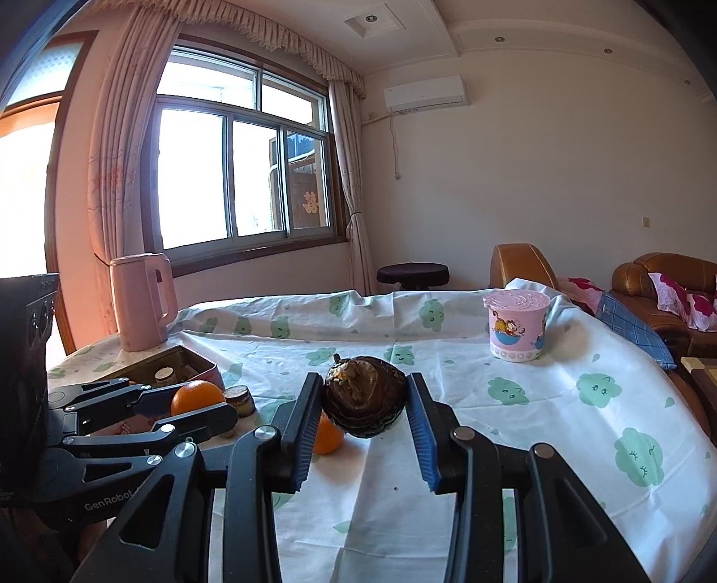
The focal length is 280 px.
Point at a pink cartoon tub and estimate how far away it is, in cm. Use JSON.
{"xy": [516, 312], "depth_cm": 32.2}
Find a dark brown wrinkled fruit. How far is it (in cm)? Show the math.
Position in the image: (364, 389)
Opposite edges: (324, 381), (401, 410)
Span in pixels = √((401 − 324)² + (410 − 381)²) = 82 px
True span ≈ 3.4 cm
Depth = focal length × true span ÷ span in pixels = 280 × 3.4 ÷ 82 = 11.6 cm
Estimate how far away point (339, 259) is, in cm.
245.9
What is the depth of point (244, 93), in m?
1.425
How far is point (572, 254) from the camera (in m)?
1.855
